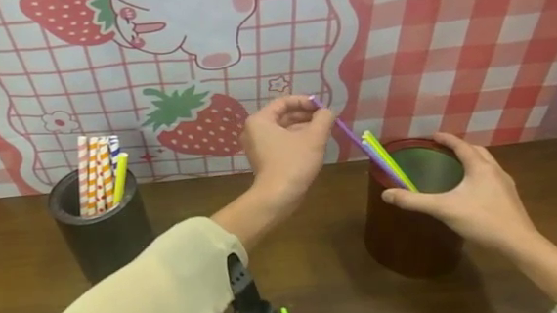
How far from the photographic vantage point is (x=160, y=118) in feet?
2.005

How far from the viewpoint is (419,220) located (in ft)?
1.894

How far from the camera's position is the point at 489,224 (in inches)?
18.12

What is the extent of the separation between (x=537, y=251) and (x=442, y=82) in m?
0.278

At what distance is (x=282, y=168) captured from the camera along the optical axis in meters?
0.407

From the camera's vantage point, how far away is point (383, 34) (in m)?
0.572

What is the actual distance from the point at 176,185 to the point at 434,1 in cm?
45.3

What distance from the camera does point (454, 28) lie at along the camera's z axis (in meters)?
0.591

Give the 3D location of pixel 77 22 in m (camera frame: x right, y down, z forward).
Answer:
(-0.221, -0.162, 0.479)

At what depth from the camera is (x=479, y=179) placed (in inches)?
19.04

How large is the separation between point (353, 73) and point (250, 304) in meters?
0.350

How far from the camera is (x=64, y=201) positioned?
0.526 m

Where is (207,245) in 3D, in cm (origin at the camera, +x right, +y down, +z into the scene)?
(-5.3, 7.2, 35.4)

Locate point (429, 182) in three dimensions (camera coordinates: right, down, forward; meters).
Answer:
(0.155, 0.027, 0.554)

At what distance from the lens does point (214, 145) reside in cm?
66.4
